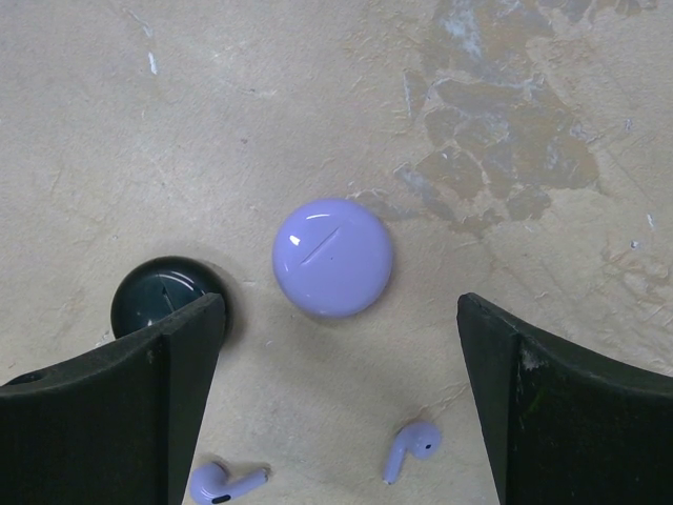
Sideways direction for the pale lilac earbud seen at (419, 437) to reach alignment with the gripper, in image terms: left.
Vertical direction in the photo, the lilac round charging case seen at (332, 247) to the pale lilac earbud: down.
